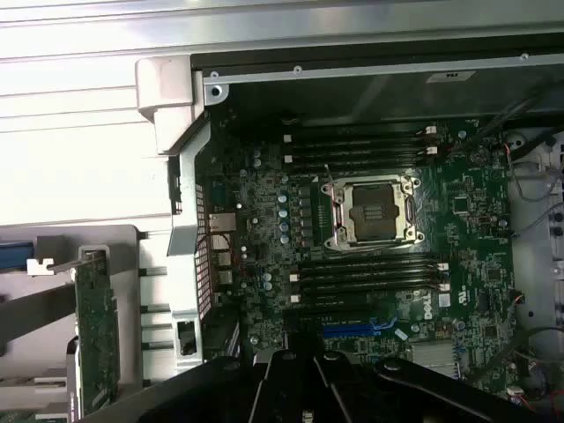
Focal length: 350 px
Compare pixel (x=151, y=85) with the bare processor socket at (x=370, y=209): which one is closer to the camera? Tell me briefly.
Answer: Going with pixel (x=151, y=85).
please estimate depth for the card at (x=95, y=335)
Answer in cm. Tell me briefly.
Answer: Maybe 31.2 cm.
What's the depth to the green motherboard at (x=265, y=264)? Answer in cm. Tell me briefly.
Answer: It's 35.9 cm away.
